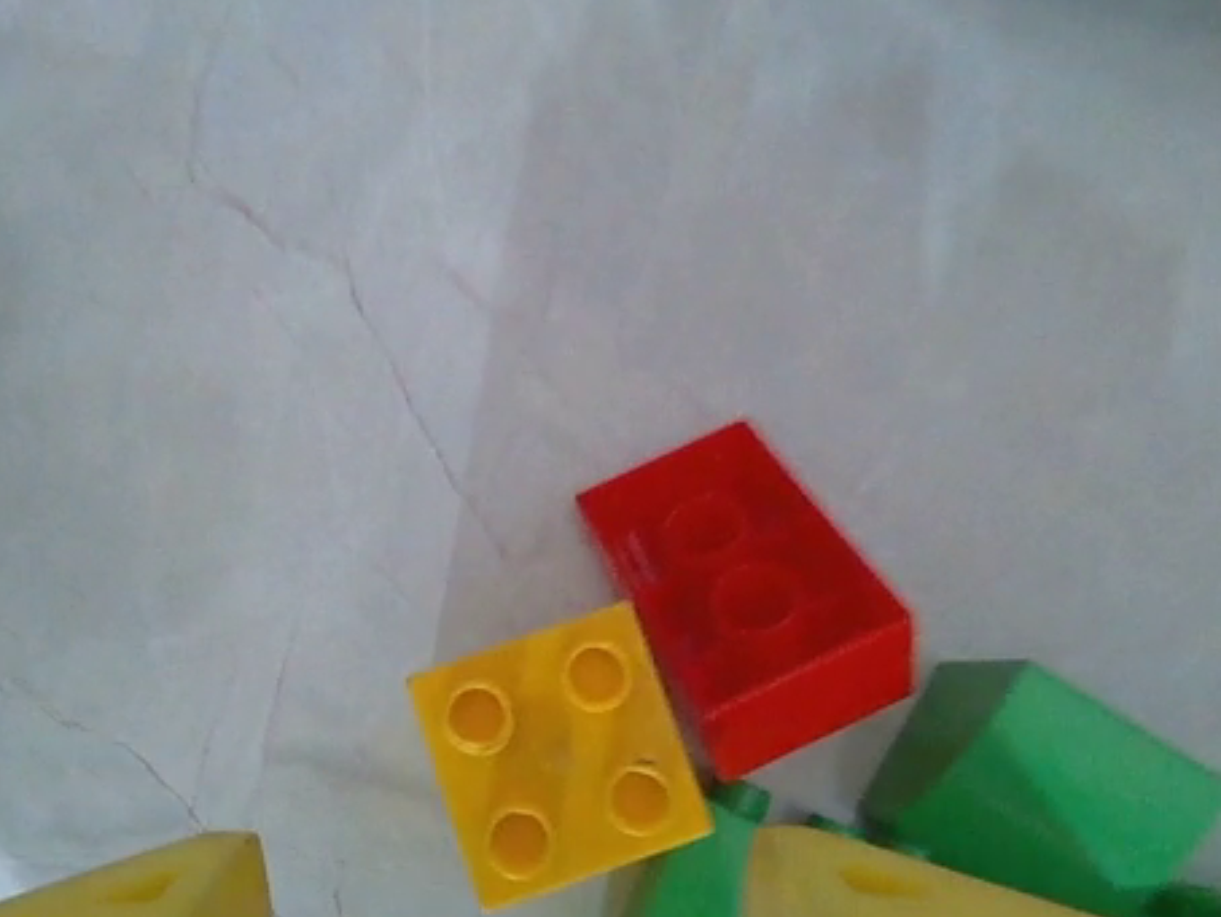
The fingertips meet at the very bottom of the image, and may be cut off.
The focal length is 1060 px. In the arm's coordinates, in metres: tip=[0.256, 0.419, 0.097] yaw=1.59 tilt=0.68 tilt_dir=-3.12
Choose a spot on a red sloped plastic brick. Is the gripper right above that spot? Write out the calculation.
Red sloped plastic brick: at (778, 633)
Where the gripper would land: (503, 837)
Error right in the image ≈ 0.038 m
Error up in the image ≈ 0.025 m
Image right, in the arm's axes = (cos(yaw), sin(yaw)) = (cos(1.59), sin(1.59)) = (-0.019, 1.000)
Image up, in the arm's axes = (-sin(yaw), cos(yaw)) = (-1.000, -0.019)
Move = error right · image right + error up · image up = 0.038 · (-0.019, 1.000) + 0.025 · (-1.000, -0.019) = (-0.026, 0.038) m
New position = tip + move = (0.256, 0.419) + (-0.026, 0.038) = (0.230, 0.457) m
Distance to move = √((-0.026)² + 0.038²) = 0.046 m
Lined up (within 0.02 m)? 0.046 ≥ 0.02, so no
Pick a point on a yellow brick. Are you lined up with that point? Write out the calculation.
Yellow brick: at (563, 767)
Where the gripper would land: (503, 837)
Error right in the image ≈ 0.008 m
Error up in the image ≈ 0.008 m
Image right, in the arm's axes = (cos(yaw), sin(yaw)) = (cos(1.59), sin(1.59)) = (-0.019, 1.000)
Image up, in the arm's axes = (-sin(yaw), cos(yaw)) = (-1.000, -0.019)
Move = error right · image right + error up · image up = 0.008 · (-0.019, 1.000) + 0.008 · (-1.000, -0.019) = (-0.008, 0.008) m
New position = tip + move = (0.256, 0.419) + (-0.008, 0.008) = (0.248, 0.427) m
Distance to move = √((-0.008)² + 0.008²) = 0.011 m
Lined up (within 0.02 m)? 0.011 < 0.02, so yes
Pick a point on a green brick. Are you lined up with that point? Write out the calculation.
Green brick: at (1028, 786)
Where the gripper would land: (503, 837)
Error right in the image ≈ 0.072 m
Error up in the image ≈ 0.005 m
Image right, in the arm's axes = (cos(yaw), sin(yaw)) = (cos(1.59), sin(1.59)) = (-0.019, 1.000)
Image up, in the arm's axes = (-sin(yaw), cos(yaw)) = (-1.000, -0.019)
Move = error right · image right + error up · image up = 0.072 · (-0.019, 1.000) + 0.005 · (-1.000, -0.019) = (-0.006, 0.072) m
New position = tip + move = (0.256, 0.419) + (-0.006, 0.072) = (0.250, 0.491) m
Distance to move = √((-0.006)² + 0.072²) = 0.072 m
Lined up (within 0.02 m)? 0.072 ≥ 0.02, so no
